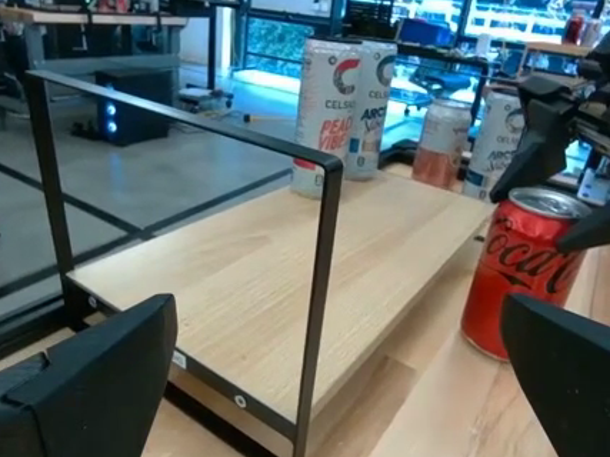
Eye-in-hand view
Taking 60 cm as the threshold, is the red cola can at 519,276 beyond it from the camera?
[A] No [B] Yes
A
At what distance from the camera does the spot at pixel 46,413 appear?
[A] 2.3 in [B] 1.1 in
A
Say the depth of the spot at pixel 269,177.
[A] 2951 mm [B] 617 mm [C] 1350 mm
A
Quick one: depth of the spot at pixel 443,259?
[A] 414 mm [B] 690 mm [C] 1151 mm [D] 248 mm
A
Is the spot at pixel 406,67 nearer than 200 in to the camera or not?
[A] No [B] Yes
B
